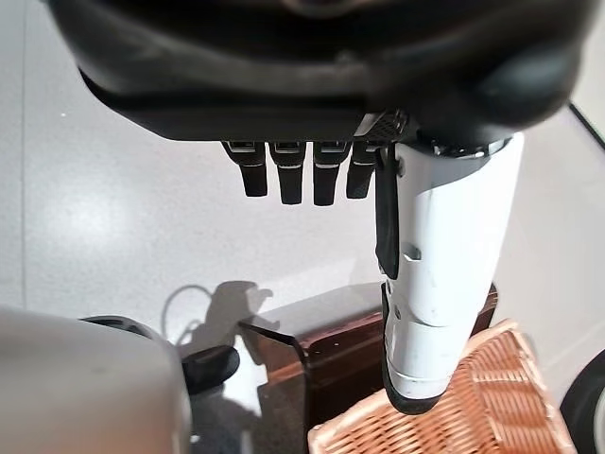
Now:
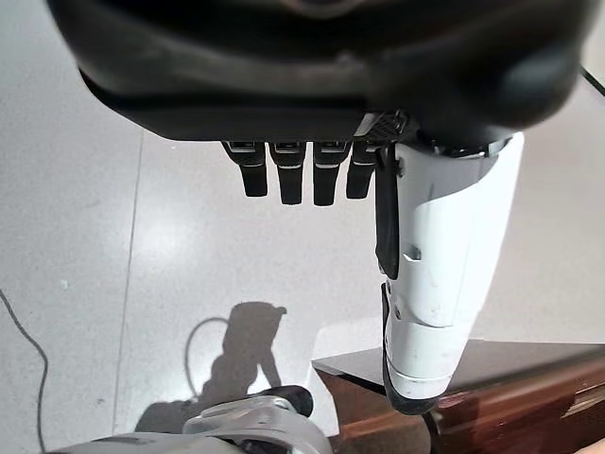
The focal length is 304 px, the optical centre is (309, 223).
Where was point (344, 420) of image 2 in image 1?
[271, 368]
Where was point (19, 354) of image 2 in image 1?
out of view
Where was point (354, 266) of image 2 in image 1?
[276, 227]
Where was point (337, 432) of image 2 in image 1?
[266, 381]
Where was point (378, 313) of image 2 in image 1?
[301, 269]
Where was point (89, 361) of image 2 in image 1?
out of view
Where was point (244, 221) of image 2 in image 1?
[156, 192]
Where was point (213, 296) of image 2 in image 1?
[127, 272]
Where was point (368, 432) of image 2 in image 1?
[294, 376]
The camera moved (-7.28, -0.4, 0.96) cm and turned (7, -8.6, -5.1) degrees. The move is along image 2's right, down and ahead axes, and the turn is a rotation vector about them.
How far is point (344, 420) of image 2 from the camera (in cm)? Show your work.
Same point in image 1: (271, 368)
Lens distortion: small
Corrected for the turn = (271, 368) rotated by (-7, 8.6, 5.1) degrees = (301, 412)
Shift in x = 301 − 344 = -43 px
Pixels from centre = 301 − 309 = -8 px
Depth = (focal length × move right − pixels from centre × move ahead) ÷ shift = (304 × (-7.28) − (-8) × 0.96) ÷ (-43) = (-2213.12 − (-7.68)) ÷ (-43) = -2205.44 ÷ (-43) = 51.3 cm
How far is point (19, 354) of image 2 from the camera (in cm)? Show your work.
Same point in image 1: out of view, so can't triangulate
Depth ≈ 47.5 cm
